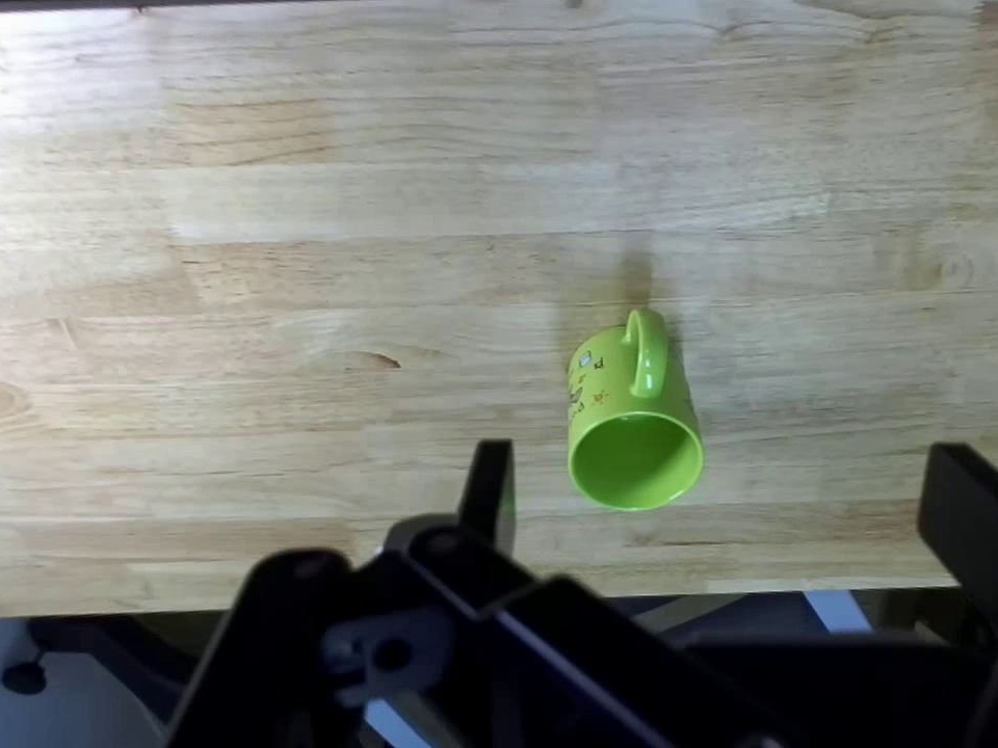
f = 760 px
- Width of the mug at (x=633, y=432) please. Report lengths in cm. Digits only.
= 8
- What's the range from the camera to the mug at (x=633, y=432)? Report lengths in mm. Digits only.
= 551
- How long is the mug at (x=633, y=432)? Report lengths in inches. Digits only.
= 5
